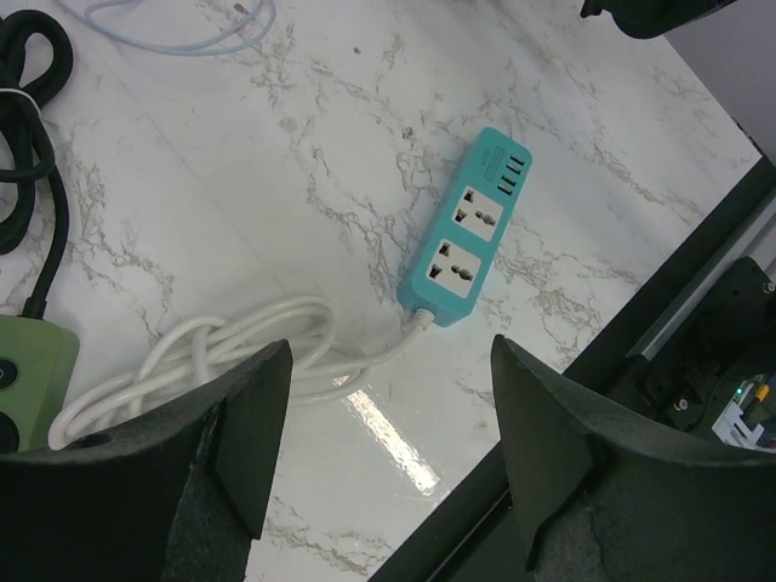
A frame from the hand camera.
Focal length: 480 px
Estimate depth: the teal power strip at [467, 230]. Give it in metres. 0.345
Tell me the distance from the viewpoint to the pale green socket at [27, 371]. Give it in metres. 0.244
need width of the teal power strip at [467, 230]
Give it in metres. 0.053
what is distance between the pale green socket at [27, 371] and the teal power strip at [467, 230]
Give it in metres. 0.277
